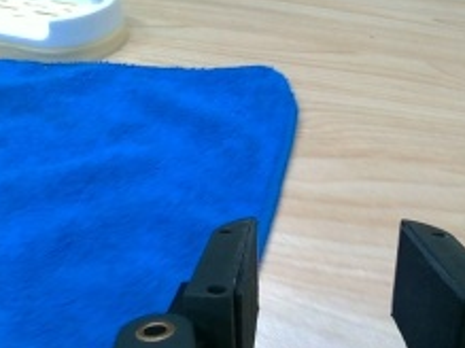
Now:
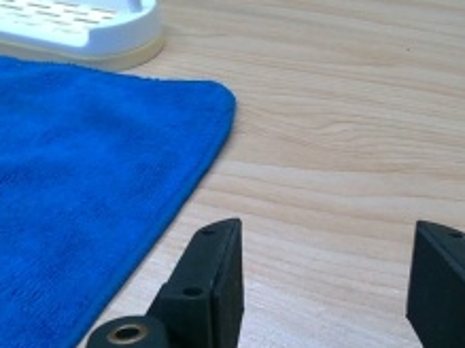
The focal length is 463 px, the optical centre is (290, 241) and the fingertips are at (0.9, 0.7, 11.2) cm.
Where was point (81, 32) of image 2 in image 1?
[41, 25]
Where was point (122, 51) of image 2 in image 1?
[85, 44]
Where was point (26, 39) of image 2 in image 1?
out of view
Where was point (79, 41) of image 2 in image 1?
[39, 34]
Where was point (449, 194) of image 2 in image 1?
[412, 177]
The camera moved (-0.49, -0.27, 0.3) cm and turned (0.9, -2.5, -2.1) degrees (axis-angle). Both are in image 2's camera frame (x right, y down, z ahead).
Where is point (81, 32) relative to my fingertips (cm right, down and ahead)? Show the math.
Match in image 1: (41, 25)
Lens distortion: small
With the camera's turn undone = (41, 25) rotated by (-0.9, 2.5, 2.1) degrees = (76, 30)
Disparity in x = 76 − 81 = -5 px, too small to triangulate
Depth ≈ 28.1 cm
Right of the camera ≈ -12.8 cm
Down from the camera ≈ -12.8 cm
From the fingertips = (right, down, depth) − fingertips = (-12.8, -12.8, 28.1) − (0.9, 0.7, 11.2) = (-13.7, -13.5, 16.9) cm
If I closed now, would that point be between the fingertips? no
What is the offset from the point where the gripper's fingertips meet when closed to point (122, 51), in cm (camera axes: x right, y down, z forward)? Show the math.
Match in image 1: (85, 44)
Lens distortion: small
With the camera's turn undone = (85, 44) rotated by (-0.9, 2.5, 2.1) degrees = (117, 49)
Disparity in x = 117 − 122 = -5 px, too small to triangulate
Depth ≈ 26.7 cm
Right of the camera = (x − centre x) × depth ÷ focal length = (122 − 290) × 26.7 ÷ 463 = -9.7 cm
Down from the camera = (y − centre y) × depth ÷ focal length = (51 − 241) × 26.7 ÷ 463 = -11.0 cm
From the fingertips = (right, down, depth) − fingertips = (-9.7, -11.0, 26.7) − (0.9, 0.7, 11.2) = (-10.6, -11.7, 15.5) cm
If I closed now, would that point be between the fingertips? no
